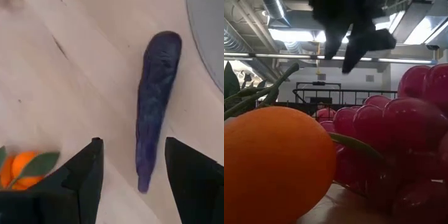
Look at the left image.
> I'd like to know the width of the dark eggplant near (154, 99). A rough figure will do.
~1 inch
